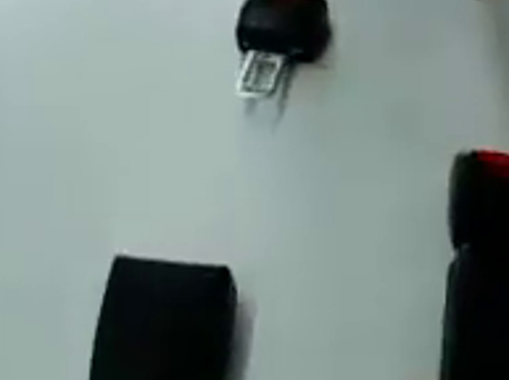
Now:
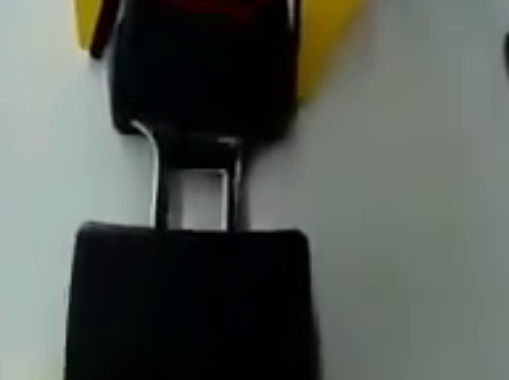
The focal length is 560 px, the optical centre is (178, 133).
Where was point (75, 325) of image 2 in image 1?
[110, 281]
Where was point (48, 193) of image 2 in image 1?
[127, 225]
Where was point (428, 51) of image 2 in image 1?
[398, 170]
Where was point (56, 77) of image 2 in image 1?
[149, 159]
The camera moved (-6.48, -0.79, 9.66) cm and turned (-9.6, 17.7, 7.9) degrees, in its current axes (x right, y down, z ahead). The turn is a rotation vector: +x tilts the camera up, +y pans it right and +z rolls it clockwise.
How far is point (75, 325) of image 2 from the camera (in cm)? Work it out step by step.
Same point in image 1: (110, 281)
Lens distortion: too large to triangulate
Depth ≈ 10.7 cm
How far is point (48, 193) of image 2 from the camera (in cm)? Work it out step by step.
Same point in image 1: (127, 225)
Lens distortion: small
Without the rotation = (127, 225) rotated by (9.6, -17.7, -7.9) degrees = (-48, 152)
Parallax in x = -48 - 48 = -96 px
Pixels from centre = -48 - 178 = -226 px
Depth = (focal length × move right - pixels from centre × move ahead) / parallax = (560 × (-6.48) - (-226) × 9.66) / (-96) = (-3628.8 - (-2183.16)) / (-96) = -1445.64 / (-96) = 15.1 cm
